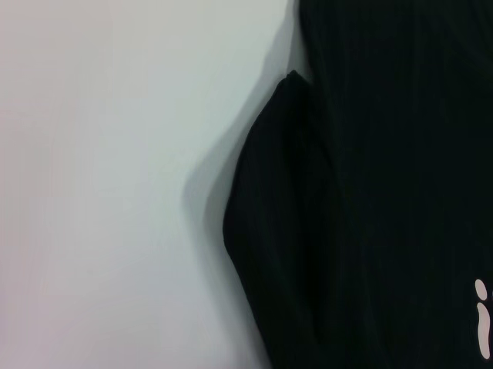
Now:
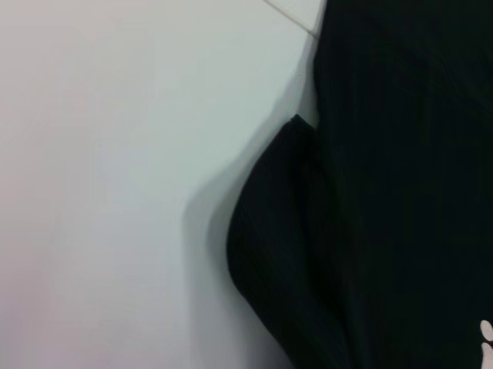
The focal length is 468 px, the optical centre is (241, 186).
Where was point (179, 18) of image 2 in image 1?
out of view
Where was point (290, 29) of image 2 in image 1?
out of view
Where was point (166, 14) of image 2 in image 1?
out of view
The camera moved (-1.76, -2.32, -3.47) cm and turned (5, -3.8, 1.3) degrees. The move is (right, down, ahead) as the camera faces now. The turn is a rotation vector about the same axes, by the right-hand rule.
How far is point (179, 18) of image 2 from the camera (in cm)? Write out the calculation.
Same point in image 1: out of view, so can't triangulate
Depth by eye ≈ 26.6 cm
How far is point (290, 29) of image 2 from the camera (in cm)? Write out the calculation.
Same point in image 1: out of view, so can't triangulate
Depth by eye ≈ 31.9 cm
